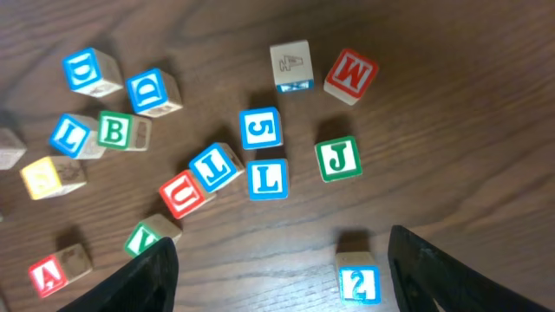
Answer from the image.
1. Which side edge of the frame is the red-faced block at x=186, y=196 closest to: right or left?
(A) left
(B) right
(A) left
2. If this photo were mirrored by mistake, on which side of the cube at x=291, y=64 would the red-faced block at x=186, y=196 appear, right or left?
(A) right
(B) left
(A) right
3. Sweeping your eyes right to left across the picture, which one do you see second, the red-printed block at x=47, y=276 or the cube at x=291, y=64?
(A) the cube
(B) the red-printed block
(B) the red-printed block
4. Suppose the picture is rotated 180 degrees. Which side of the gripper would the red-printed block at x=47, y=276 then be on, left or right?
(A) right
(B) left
(A) right
